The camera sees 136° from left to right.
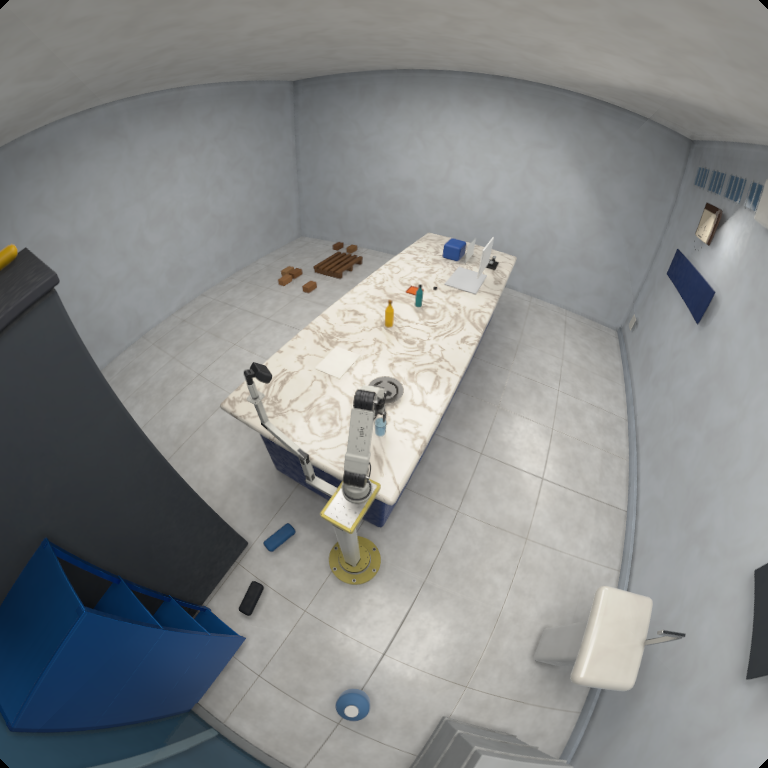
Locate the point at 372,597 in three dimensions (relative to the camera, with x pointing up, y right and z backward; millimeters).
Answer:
(-1434, -77, -1848)

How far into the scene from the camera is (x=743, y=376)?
119.8cm

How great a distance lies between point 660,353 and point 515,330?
6.277ft

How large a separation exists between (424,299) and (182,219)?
3.687 metres

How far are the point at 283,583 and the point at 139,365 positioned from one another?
10.663 feet

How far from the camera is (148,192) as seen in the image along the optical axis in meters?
2.877

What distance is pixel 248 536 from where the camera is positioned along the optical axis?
2088 mm

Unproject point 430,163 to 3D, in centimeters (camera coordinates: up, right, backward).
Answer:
(329.4, 69.5, -402.7)

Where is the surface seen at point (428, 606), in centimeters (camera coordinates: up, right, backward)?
(-149.5, 29.9, -180.7)

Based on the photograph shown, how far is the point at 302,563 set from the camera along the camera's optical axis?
6.526 feet

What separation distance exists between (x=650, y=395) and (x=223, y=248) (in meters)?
6.201

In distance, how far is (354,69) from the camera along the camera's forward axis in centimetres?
316.1

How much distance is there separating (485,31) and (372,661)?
4.486 m

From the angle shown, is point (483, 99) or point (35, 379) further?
point (483, 99)

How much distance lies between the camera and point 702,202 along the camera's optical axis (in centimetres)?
184.4

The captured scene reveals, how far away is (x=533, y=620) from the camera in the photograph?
5.511 feet

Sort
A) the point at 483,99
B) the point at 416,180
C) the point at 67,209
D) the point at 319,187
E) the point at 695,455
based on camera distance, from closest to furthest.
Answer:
the point at 695,455 → the point at 67,209 → the point at 483,99 → the point at 416,180 → the point at 319,187

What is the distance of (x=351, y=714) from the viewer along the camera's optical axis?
108.9cm

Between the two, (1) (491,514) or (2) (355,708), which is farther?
(1) (491,514)

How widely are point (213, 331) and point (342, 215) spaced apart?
3214 mm

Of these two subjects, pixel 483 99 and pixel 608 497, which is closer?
pixel 608 497

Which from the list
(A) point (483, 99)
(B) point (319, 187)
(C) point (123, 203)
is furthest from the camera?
(B) point (319, 187)

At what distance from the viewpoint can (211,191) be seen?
3758 millimetres
